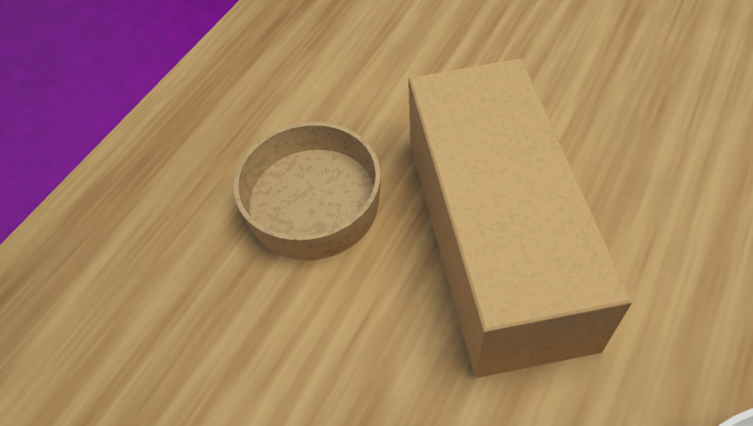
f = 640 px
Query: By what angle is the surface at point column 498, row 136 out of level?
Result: 0°
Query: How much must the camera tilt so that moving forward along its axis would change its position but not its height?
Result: 56°
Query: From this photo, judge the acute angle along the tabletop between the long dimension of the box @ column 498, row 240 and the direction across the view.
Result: 80°
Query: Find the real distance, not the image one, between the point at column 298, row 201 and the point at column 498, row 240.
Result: 97 millimetres
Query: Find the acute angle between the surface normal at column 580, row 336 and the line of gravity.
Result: 90°
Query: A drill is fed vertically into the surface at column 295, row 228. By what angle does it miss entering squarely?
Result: 0°
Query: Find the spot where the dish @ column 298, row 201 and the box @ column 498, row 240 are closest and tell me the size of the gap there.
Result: 18 millimetres
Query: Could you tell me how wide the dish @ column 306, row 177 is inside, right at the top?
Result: 56 millimetres
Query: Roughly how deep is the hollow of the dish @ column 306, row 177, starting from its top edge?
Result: 15 millimetres
